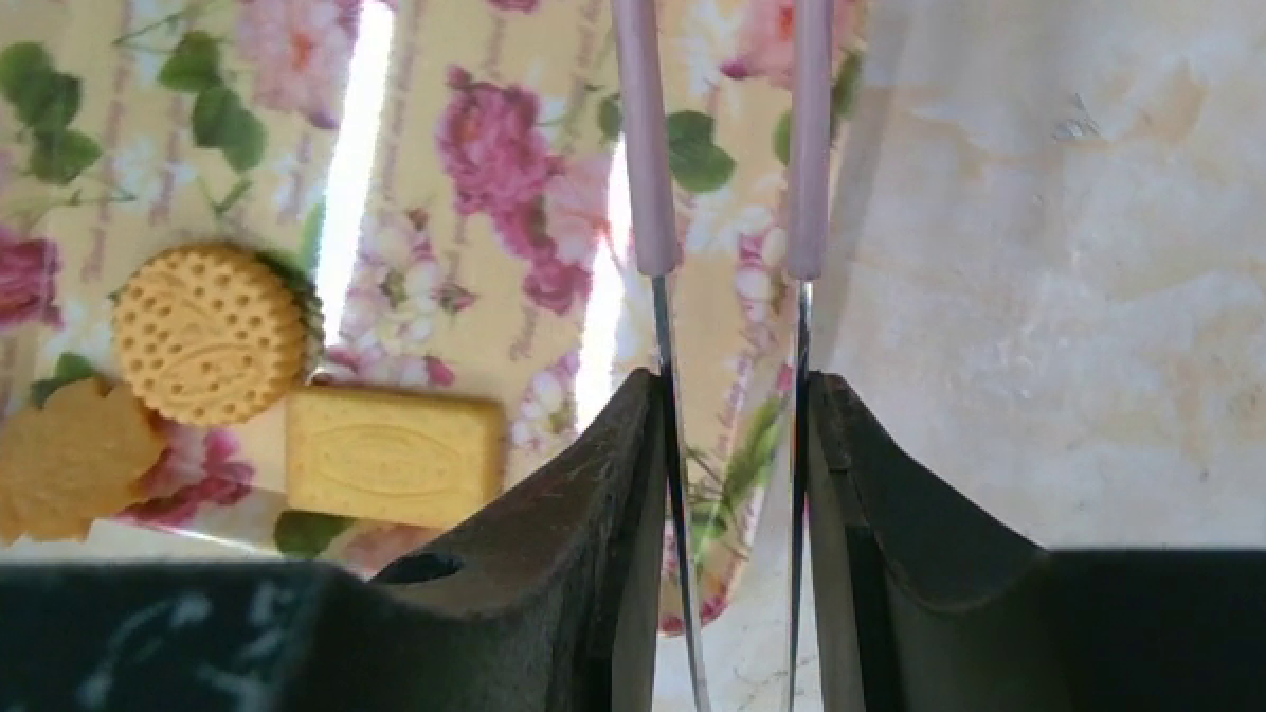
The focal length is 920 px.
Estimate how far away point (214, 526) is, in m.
0.241
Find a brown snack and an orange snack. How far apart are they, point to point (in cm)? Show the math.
Brown snack: at (75, 450), depth: about 23.3 cm
Orange snack: at (392, 456), depth: about 24.0 cm
Offset in the image plane: about 8.0 cm
Depth offset = 24.0 - 23.3 = 0.7 cm
Straight-line distance = sqrt(offset in the image plane^2 + depth offset^2) = sqrt(8.0^2 + 0.7^2) = 8.0 cm
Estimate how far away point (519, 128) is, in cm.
23.3
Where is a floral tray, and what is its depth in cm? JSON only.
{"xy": [299, 41], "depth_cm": 23.2}
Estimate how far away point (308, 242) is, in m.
0.239
